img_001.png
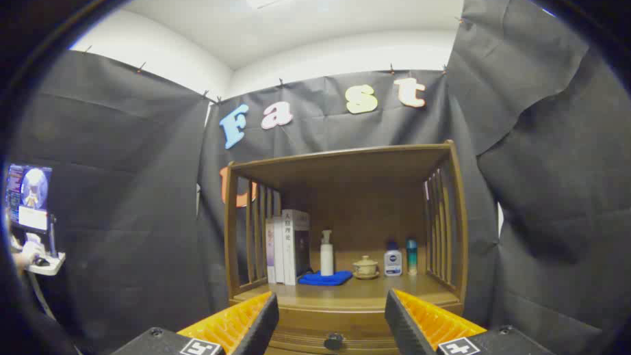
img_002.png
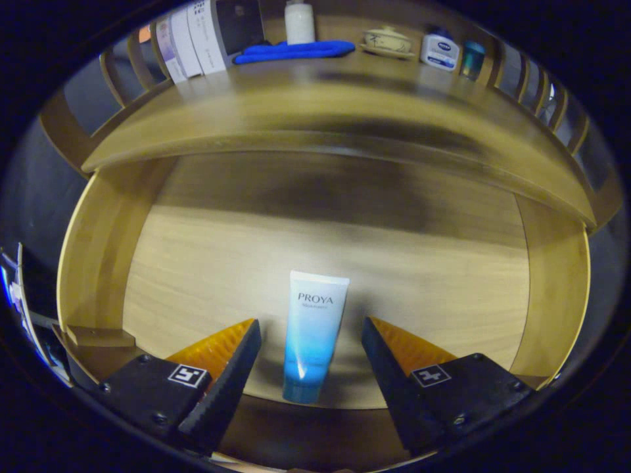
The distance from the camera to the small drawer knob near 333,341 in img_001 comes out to 31cm.
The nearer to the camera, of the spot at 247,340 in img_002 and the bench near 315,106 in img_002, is the bench near 315,106 in img_002.
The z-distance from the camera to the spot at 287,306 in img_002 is 17cm.
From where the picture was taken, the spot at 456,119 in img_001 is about 108cm away.
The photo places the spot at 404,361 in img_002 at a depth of 8cm.
